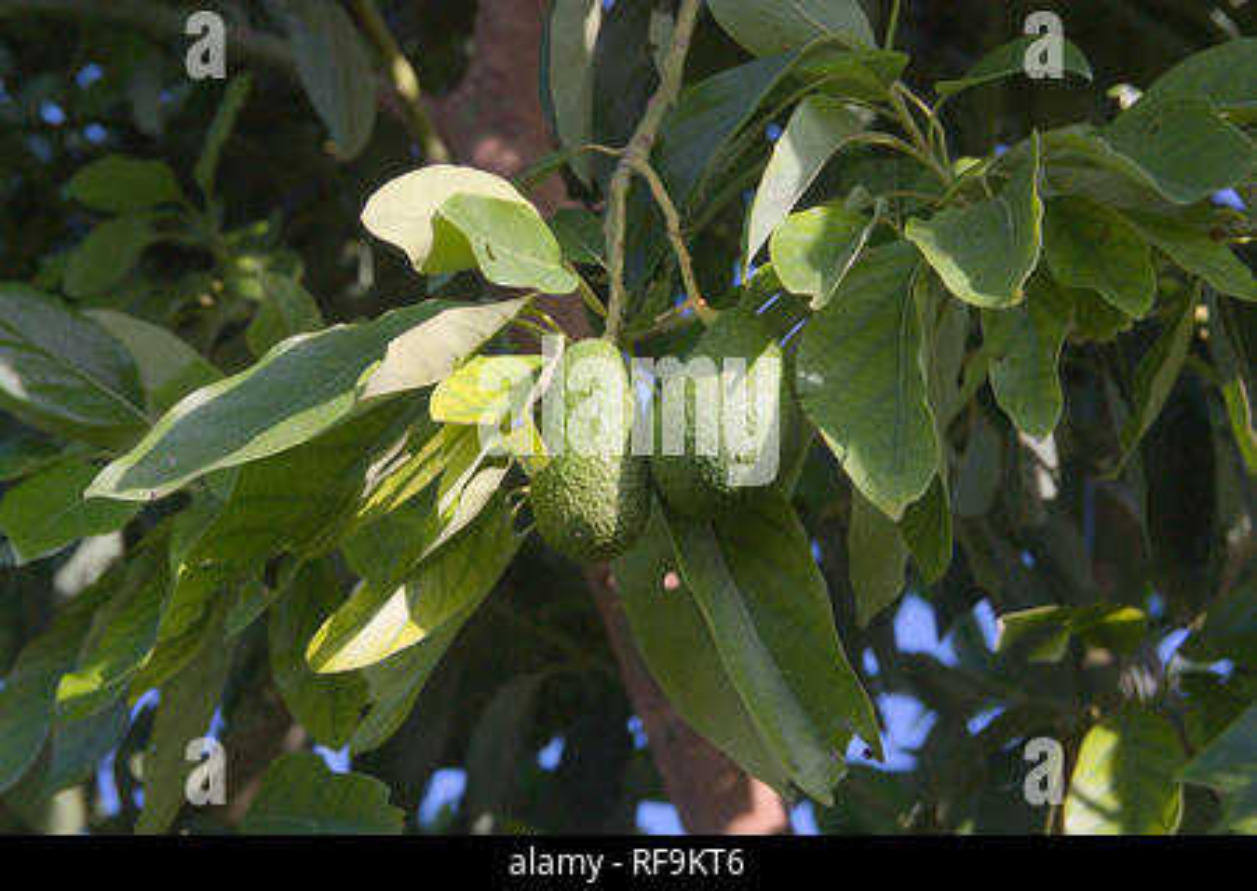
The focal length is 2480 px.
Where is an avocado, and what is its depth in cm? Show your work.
Position in the image: (590, 459)
Opposite edges: (590, 342), (590, 560)
Size in the image = 560 - 342 = 218 px
Actual size: about 9.6 cm
Distance from the camera = focal length * actual size / size in the image = 2480 * 9.6 / 218 = 109.2 cm
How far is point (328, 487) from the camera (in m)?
1.133
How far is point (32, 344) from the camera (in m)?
1.426
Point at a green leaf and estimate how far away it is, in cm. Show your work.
Position in the image: (277, 400)
Opposite edges: (87, 492), (498, 305)
Size in the image = sqrt((498 - 87)^2 + (492 - 305)^2) = 452 px
Actual size: about 19.4 cm
Distance from the camera = focal length * actual size / size in the image = 2480 * 19.4 / 452 = 106.4 cm
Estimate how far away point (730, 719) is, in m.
1.204
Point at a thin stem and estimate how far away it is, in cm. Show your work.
Position in the image: (674, 238)
Opposite edges: (646, 160), (705, 319)
Size in the image = sqrt((705 - 646)^2 + (319 - 160)^2) = 170 px
Actual size: about 8.0 cm
Distance from the camera = focal length * actual size / size in the image = 2480 * 8.0 / 170 = 116.7 cm
